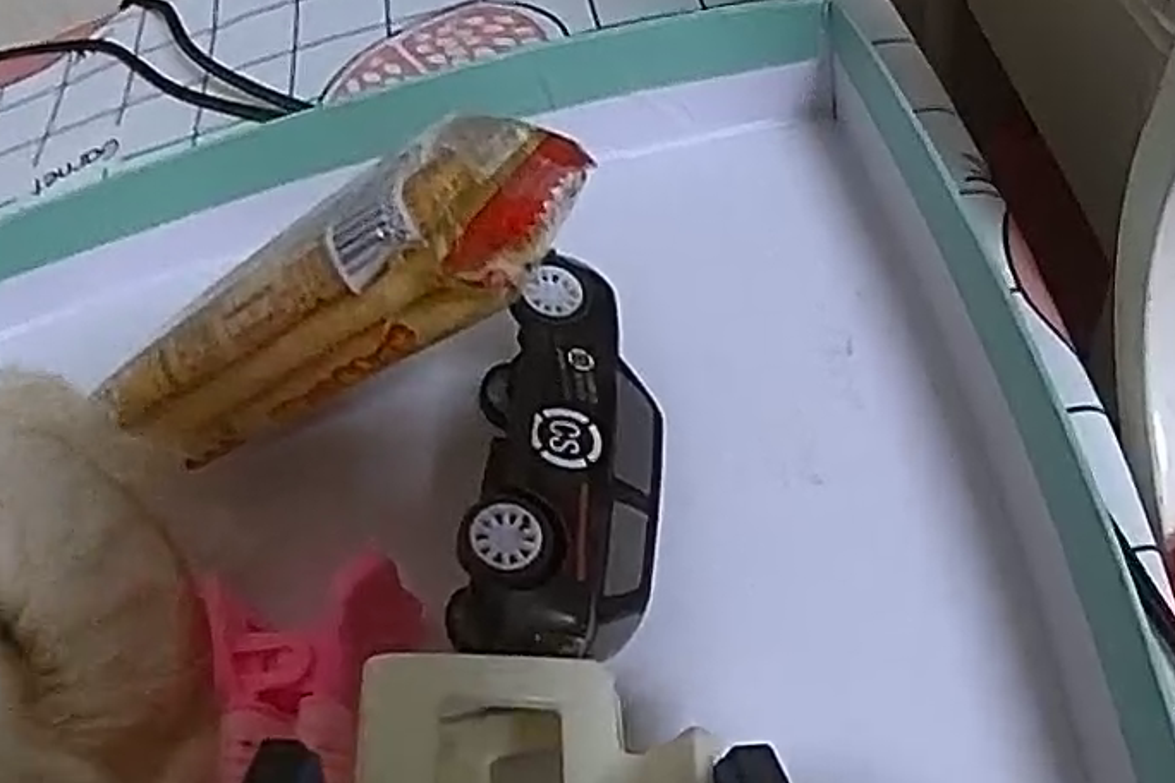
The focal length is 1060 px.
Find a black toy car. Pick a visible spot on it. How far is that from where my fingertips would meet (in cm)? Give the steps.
Where the fingertips would meet: at (516, 781), depth ≈ 12.9 cm
Black toy car: at (557, 538), depth ≈ 14.4 cm
Forward = object depth - fingertip depth = 14.4 - 12.9 = 1.5 cm
Right of the fingertips ≈ 0.6 cm
Down from the fingertips ≈ -3.0 cm
Total distance = √(forward² + right² + down²) = √(1.5² + 0.6² + (-3.0)²) = 3.4 cm
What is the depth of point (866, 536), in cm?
16.5
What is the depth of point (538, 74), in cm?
20.6
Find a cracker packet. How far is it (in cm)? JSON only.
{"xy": [444, 227], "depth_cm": 14.0}
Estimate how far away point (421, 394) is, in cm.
20.0
